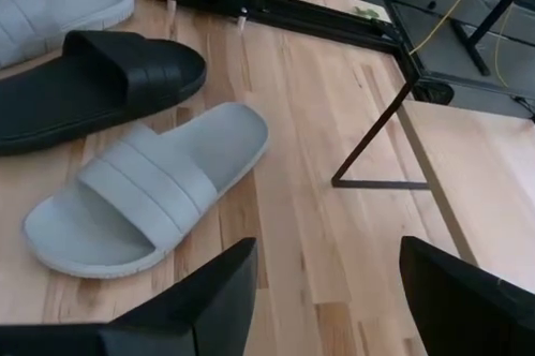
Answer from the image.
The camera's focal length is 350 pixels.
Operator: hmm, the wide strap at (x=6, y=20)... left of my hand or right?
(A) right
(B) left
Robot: B
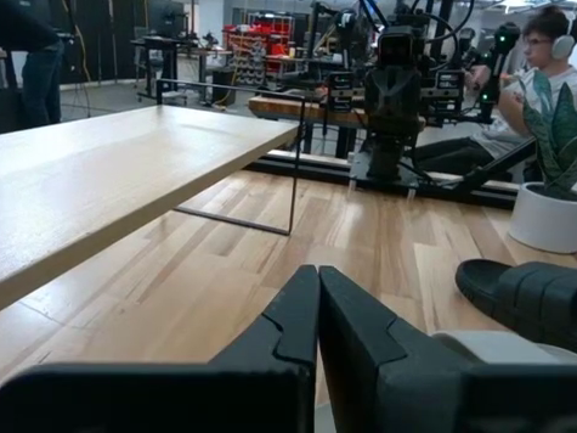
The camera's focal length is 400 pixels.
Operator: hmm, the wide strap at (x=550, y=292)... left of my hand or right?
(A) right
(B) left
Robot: A
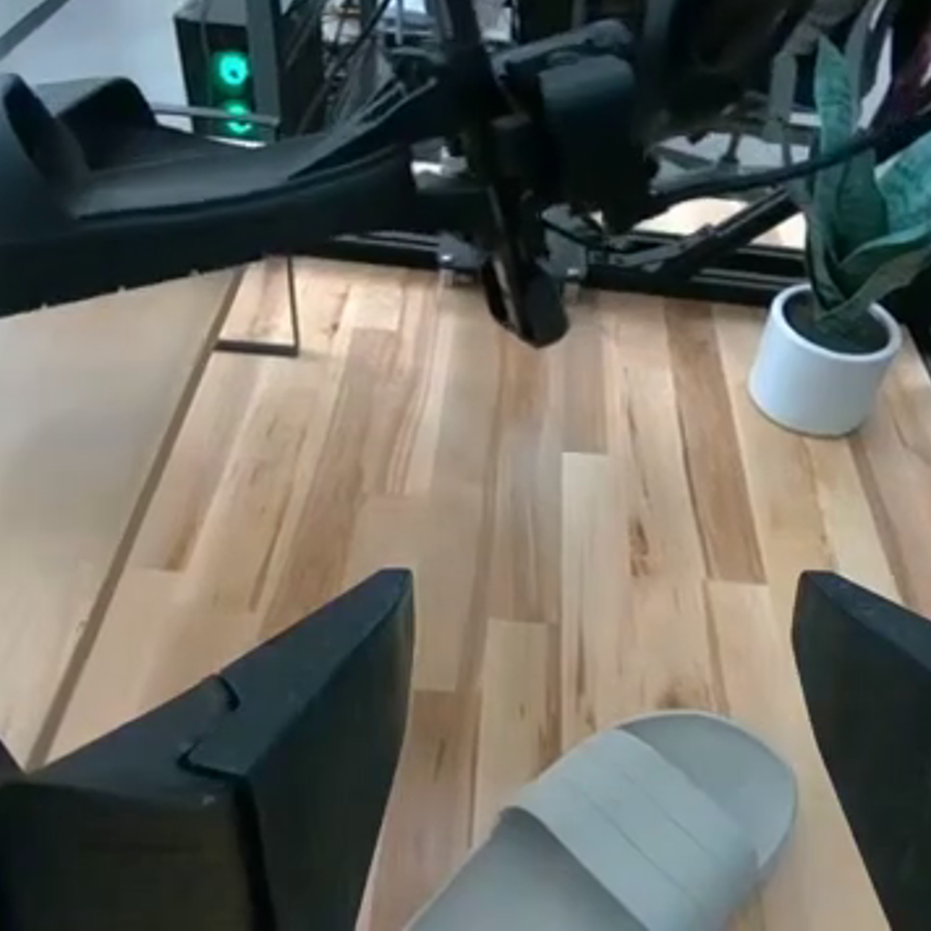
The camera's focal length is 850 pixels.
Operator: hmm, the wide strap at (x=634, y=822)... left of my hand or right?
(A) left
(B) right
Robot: B
